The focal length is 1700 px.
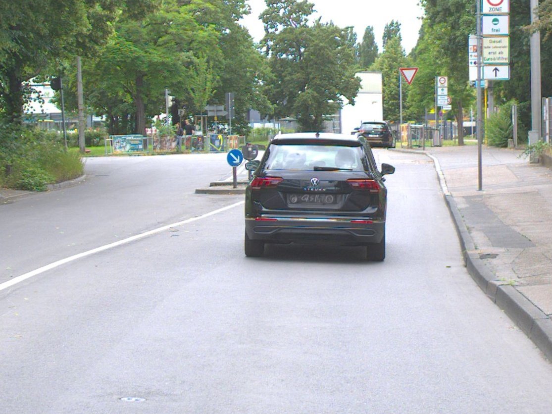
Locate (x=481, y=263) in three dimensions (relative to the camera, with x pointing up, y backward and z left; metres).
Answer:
(-0.71, -21.74, -2.63)

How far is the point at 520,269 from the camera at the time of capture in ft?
61.9

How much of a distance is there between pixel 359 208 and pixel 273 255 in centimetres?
140

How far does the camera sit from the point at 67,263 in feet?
64.8

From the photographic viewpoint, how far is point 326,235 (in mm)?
20550

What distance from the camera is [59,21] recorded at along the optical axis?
160 ft

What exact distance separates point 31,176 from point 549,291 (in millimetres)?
28723

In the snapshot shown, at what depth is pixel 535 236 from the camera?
23629 mm

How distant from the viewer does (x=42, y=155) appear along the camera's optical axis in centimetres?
4608

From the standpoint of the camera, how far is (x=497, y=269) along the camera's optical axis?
1911cm

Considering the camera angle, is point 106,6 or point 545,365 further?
point 106,6

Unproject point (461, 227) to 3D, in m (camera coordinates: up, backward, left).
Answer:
(-0.34, -28.87, -3.15)

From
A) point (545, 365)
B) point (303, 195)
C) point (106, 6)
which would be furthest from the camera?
point (106, 6)

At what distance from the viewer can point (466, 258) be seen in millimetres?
22596

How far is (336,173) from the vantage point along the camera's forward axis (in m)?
20.6

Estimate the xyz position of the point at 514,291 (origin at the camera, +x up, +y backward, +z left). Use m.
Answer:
(-0.79, -16.01, -2.25)

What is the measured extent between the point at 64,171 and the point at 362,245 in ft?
83.0

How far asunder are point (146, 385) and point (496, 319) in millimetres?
5324

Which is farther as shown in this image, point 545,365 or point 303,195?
point 303,195

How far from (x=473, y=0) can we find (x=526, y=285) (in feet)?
195

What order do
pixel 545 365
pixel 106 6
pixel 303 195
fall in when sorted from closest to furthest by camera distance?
pixel 545 365 < pixel 303 195 < pixel 106 6

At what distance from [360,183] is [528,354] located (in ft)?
27.0
